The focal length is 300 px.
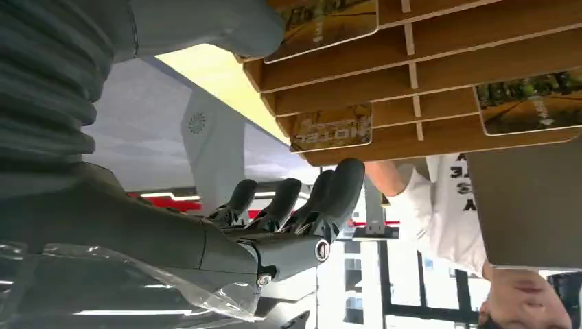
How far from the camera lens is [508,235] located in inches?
10.31

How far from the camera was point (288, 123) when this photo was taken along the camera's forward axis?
244 mm

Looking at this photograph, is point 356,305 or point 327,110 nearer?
point 327,110

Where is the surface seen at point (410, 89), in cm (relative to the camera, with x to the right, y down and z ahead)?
(7.6, -4.9, 18.9)

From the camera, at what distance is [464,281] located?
4.260 metres

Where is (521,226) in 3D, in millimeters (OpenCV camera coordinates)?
(205, 53, 262)

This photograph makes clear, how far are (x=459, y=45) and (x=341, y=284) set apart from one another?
5120 millimetres

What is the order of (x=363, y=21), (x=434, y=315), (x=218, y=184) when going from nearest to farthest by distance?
(x=363, y=21)
(x=218, y=184)
(x=434, y=315)

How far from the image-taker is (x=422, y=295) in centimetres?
444.1

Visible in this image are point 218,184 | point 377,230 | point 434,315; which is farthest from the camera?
point 434,315

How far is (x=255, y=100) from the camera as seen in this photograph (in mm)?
451

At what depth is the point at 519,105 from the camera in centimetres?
16.1

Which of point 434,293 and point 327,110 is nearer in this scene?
point 327,110

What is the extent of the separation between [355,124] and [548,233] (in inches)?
8.06

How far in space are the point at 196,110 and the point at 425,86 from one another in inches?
46.00

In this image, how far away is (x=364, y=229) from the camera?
3314 mm

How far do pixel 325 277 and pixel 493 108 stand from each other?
5.144 m

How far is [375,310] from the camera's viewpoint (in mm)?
4575

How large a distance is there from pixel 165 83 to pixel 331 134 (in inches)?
77.81

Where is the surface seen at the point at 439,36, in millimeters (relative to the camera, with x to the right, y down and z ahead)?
(83, -73, 166)

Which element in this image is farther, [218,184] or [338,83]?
[218,184]

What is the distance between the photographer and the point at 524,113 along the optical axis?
0.157 metres

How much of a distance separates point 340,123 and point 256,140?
2984mm
